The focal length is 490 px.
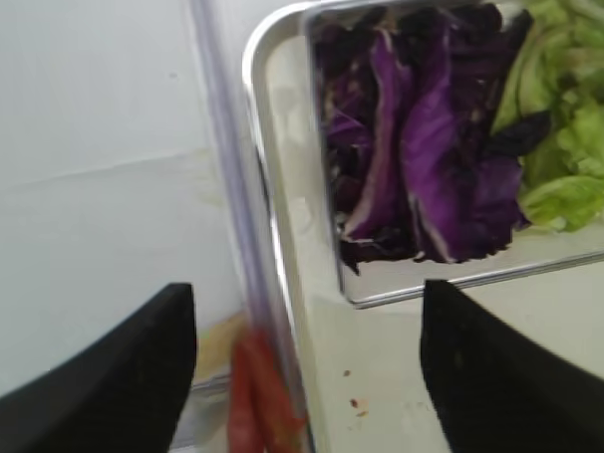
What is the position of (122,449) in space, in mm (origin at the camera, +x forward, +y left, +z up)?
(78, 28, -35)

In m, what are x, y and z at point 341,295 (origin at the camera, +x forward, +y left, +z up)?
(0.272, -0.022, -0.038)

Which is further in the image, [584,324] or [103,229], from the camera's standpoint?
[584,324]

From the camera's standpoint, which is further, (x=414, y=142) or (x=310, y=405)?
(x=310, y=405)

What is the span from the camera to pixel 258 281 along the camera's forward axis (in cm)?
26.7

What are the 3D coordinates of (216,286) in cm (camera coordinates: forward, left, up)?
(26.6, 4.6, -3.2)

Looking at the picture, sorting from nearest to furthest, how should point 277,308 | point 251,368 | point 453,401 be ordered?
point 453,401 → point 251,368 → point 277,308

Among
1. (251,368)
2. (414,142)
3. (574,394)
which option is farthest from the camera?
(251,368)

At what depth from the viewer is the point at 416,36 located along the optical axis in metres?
0.23

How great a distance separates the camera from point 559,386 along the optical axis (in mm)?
72

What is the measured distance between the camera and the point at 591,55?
226 mm

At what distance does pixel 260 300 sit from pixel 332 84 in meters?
0.12

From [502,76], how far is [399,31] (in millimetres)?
56

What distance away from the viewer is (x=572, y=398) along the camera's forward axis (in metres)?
0.07

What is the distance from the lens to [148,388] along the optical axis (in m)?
0.09

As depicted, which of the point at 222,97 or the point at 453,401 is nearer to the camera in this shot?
the point at 453,401

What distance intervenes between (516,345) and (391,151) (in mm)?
153

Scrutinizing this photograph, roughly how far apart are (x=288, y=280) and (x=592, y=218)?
155 mm

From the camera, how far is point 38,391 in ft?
0.24

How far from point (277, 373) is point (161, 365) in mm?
144

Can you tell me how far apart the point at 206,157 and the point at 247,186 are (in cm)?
2.5

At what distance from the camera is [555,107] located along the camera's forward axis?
232 mm

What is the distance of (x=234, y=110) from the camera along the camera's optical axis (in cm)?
24.5
